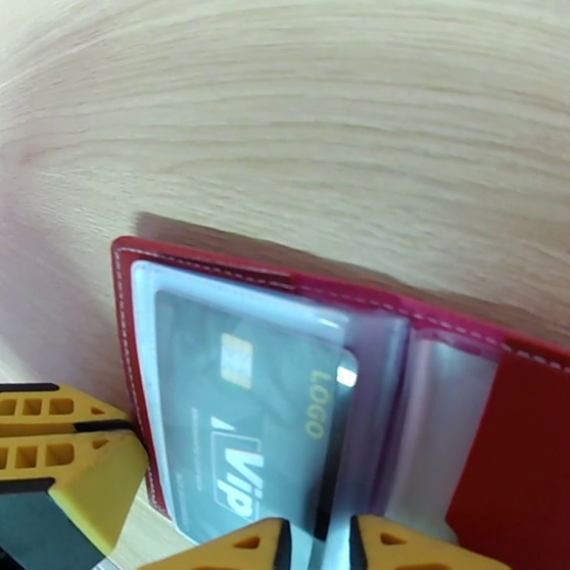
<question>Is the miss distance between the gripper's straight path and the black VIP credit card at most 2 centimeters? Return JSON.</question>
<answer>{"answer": false}</answer>
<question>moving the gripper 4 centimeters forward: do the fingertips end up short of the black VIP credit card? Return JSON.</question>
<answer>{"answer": false}</answer>
